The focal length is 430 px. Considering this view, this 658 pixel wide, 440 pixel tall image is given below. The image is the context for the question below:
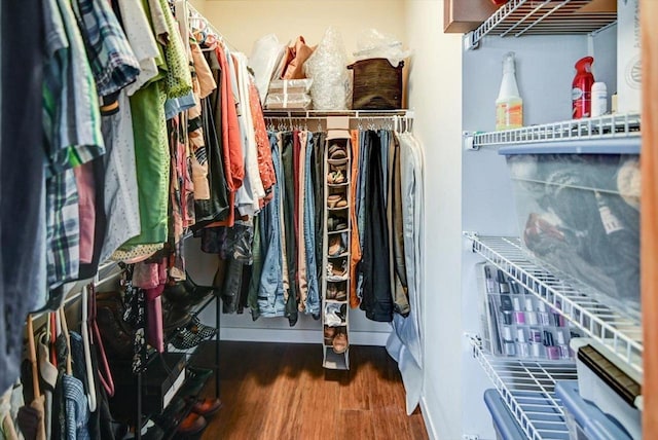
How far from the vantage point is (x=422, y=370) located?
7.09ft

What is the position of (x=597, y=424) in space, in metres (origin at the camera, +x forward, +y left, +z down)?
(0.70, -0.43, 0.33)

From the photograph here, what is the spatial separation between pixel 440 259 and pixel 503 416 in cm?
72

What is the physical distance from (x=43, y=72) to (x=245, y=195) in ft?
3.34

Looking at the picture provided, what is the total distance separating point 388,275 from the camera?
7.59ft

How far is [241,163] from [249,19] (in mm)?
1781

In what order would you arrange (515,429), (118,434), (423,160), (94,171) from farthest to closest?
(423,160) → (118,434) → (515,429) → (94,171)

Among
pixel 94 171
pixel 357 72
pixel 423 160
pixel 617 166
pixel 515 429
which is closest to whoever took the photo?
pixel 617 166

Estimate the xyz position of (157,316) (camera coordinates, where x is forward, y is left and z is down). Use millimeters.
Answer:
(1526, 604, 339)

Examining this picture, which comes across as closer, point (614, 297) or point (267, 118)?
point (614, 297)

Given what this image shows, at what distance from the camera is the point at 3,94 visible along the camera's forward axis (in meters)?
0.59

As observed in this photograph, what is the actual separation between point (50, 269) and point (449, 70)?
4.33 ft

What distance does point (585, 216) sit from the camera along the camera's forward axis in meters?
0.69

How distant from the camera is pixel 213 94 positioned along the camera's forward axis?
1.52m

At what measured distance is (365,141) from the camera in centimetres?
238

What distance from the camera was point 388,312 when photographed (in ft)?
7.56

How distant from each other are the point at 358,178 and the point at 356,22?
1.17 metres

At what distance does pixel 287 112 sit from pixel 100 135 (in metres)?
2.02

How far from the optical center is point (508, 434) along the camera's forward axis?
1.02 m

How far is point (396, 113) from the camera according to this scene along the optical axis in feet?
8.52

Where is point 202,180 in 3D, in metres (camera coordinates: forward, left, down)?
(1.35, 0.40, -0.12)

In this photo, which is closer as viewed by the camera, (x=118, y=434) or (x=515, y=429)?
(x=515, y=429)

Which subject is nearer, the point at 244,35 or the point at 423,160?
the point at 423,160
